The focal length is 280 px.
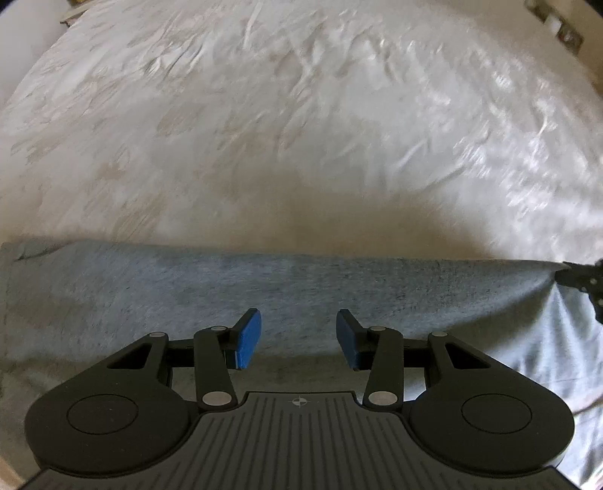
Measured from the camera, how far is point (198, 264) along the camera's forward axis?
224 millimetres

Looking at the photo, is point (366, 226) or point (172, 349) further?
point (366, 226)

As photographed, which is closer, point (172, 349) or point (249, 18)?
point (172, 349)

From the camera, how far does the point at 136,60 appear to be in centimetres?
29.7

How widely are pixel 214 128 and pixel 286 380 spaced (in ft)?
0.804

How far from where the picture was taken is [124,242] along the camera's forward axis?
227 mm

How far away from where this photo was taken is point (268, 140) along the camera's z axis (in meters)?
0.256

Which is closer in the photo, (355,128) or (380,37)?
(355,128)

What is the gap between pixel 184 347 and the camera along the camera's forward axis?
0.089 metres

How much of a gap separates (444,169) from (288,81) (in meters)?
0.201

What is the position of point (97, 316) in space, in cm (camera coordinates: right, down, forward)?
(-17.6, 5.4, 19.6)

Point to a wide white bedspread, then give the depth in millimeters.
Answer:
(301,124), 262 millimeters

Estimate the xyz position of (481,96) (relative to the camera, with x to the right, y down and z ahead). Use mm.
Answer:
(269, -233, 295)

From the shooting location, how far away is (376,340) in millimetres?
98

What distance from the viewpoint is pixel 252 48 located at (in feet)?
0.984

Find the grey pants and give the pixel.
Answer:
(264, 279)

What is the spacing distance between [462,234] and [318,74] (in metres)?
0.243

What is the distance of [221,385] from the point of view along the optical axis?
0.218 ft

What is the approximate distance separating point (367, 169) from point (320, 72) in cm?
14.8
